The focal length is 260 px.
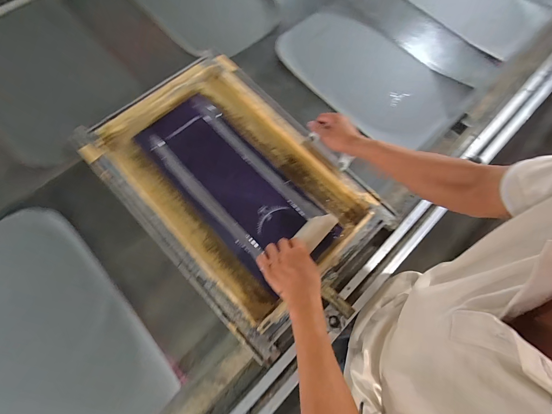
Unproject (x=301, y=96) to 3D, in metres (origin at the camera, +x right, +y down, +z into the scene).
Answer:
(0.073, -0.322, 0.753)

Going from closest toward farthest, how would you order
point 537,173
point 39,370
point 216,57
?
1. point 537,173
2. point 39,370
3. point 216,57

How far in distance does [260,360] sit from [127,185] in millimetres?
456

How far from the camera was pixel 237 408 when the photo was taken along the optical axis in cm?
47.0

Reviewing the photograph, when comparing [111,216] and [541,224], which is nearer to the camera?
[541,224]

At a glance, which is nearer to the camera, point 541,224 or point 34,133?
point 541,224

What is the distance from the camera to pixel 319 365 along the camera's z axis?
14.12 inches

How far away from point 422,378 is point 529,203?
22.1 cm

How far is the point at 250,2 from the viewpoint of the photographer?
82.7cm

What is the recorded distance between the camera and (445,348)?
249mm

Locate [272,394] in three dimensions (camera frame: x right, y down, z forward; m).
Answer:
(-0.007, 0.353, 0.487)

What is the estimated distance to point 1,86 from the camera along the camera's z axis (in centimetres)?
75.5

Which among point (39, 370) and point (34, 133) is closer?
point (39, 370)

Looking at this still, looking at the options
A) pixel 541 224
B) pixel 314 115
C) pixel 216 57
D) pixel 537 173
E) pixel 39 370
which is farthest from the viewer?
pixel 314 115

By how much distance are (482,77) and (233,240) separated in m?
0.963

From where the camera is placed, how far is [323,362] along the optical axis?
362 millimetres

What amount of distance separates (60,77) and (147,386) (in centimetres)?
89.0

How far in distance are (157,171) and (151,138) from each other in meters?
0.084

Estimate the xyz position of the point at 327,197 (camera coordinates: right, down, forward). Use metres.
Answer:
(0.123, -0.024, 0.624)

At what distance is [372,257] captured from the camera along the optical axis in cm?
57.1

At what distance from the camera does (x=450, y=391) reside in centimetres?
22.2

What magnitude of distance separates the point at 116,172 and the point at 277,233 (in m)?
0.386

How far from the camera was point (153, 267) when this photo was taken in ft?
1.785
